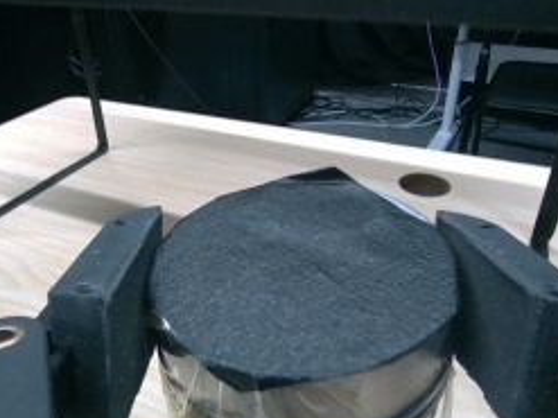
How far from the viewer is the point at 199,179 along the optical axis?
1.662 feet

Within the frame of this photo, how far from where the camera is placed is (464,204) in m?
0.459

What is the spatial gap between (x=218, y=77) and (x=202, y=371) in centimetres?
188.9

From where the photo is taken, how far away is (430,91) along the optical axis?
2284mm

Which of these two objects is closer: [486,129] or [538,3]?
[538,3]

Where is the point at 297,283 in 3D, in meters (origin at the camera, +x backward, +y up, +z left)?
(-0.072, -0.011, -0.003)

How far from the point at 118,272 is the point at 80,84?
181.2 cm

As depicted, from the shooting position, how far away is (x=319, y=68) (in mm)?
2420

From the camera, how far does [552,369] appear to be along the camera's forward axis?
0.069 m

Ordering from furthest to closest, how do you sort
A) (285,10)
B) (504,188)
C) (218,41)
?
(218,41) → (504,188) → (285,10)

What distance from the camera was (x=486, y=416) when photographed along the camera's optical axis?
0.271 m

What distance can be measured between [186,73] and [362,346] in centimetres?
193.9

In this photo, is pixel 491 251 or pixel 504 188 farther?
pixel 504 188

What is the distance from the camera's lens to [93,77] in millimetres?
533

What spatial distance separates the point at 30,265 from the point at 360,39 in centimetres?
214.0

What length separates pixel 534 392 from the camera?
0.069 m

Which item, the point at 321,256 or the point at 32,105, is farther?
the point at 32,105

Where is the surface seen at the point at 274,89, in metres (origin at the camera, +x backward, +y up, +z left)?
(-1.948, 0.475, 0.020)

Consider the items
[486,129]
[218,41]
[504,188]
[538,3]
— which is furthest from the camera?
[486,129]

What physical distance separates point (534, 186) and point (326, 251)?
0.476m

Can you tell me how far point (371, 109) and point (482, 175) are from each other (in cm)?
193.8

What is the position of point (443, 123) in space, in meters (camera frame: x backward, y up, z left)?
(-2.088, 0.359, -0.686)

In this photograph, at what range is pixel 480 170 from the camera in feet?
1.696
